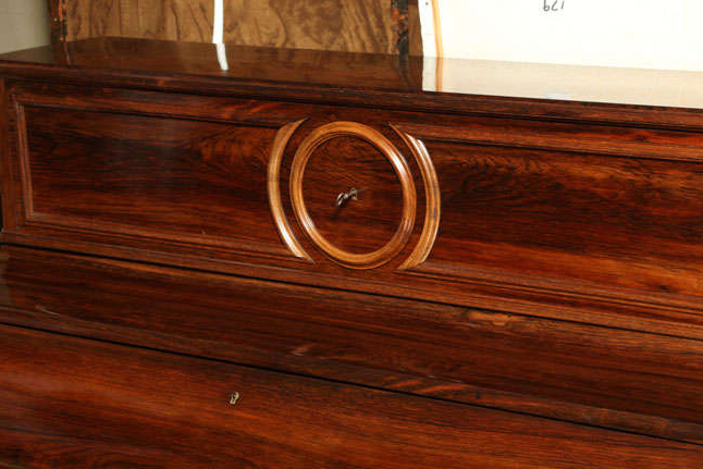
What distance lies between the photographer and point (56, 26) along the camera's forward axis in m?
4.13

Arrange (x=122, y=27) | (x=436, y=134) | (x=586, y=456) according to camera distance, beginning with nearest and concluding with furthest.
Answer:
1. (x=586, y=456)
2. (x=436, y=134)
3. (x=122, y=27)

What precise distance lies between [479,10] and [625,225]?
1.85 ft

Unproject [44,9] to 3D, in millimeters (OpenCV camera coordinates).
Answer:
(-1014, -745, 4296)

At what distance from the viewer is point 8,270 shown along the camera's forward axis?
8.31 feet

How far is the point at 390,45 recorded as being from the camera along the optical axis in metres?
3.53

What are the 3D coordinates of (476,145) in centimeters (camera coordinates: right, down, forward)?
(20, -14, 201)

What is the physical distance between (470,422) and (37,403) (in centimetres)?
84

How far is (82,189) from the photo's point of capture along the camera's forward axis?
2495 millimetres

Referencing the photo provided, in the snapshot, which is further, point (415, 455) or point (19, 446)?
point (19, 446)

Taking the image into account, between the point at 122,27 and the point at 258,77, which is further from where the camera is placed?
the point at 122,27

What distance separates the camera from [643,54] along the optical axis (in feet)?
7.05

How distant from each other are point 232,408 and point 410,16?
175cm

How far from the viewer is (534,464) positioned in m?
1.77

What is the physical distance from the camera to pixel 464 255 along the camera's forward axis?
2071 millimetres

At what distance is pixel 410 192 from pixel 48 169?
2.68 ft

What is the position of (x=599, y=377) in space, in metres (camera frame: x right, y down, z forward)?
(0.36, 0.21, 1.83)

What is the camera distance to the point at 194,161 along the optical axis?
233 centimetres

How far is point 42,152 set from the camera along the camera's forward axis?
8.30 ft

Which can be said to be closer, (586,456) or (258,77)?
(586,456)

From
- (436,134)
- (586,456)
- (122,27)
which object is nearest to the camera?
(586,456)

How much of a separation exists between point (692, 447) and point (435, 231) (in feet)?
1.97

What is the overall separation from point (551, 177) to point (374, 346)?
0.38 meters
